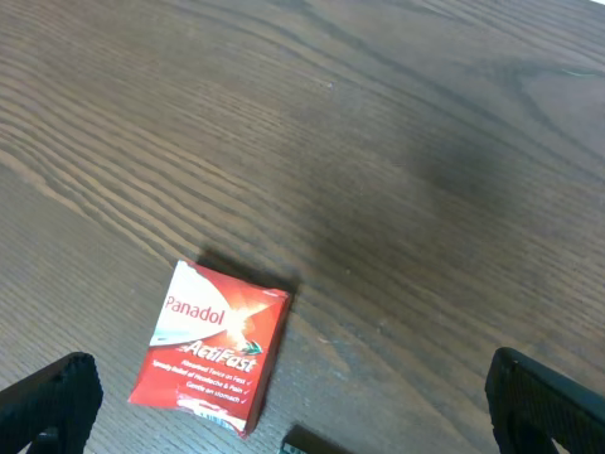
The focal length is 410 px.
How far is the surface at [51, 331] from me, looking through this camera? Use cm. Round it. roughly 27cm
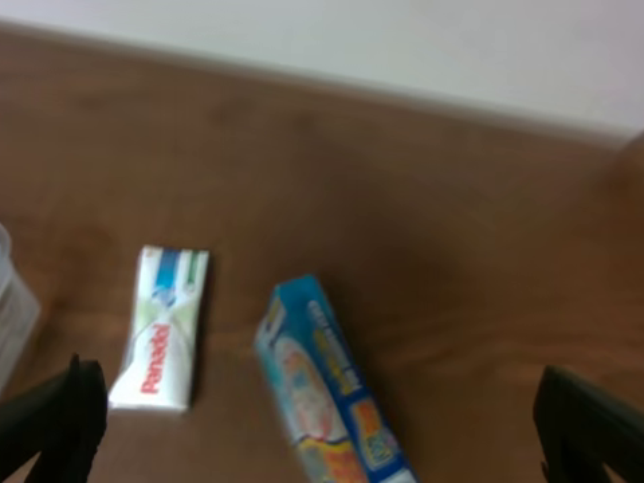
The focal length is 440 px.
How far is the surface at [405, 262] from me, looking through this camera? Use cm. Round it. roughly 42cm
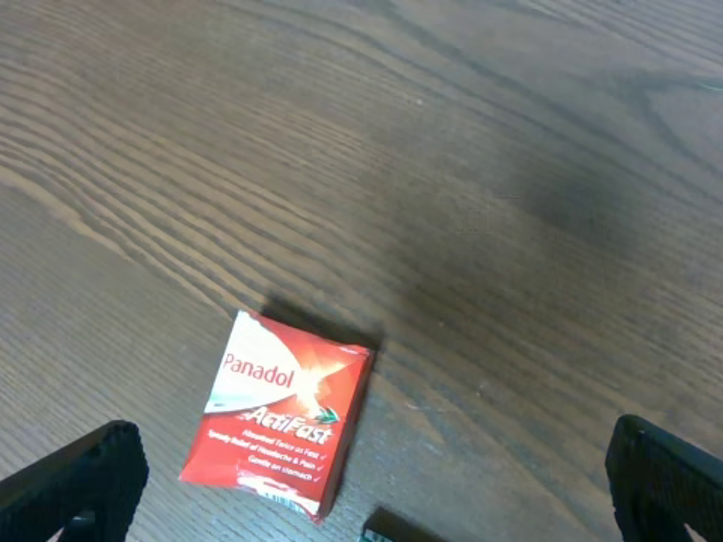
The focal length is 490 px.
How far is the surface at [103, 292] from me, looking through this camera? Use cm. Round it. roughly 30cm
